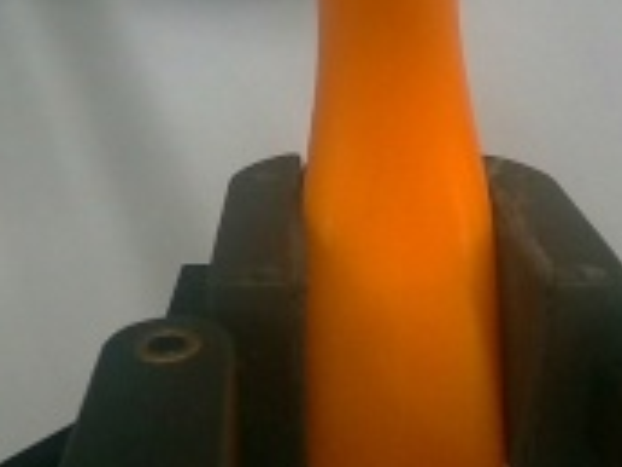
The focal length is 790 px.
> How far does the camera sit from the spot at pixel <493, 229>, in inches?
3 in
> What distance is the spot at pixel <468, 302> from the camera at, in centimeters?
8 cm
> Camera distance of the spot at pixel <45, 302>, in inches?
8 in
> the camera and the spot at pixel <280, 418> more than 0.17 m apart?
nope
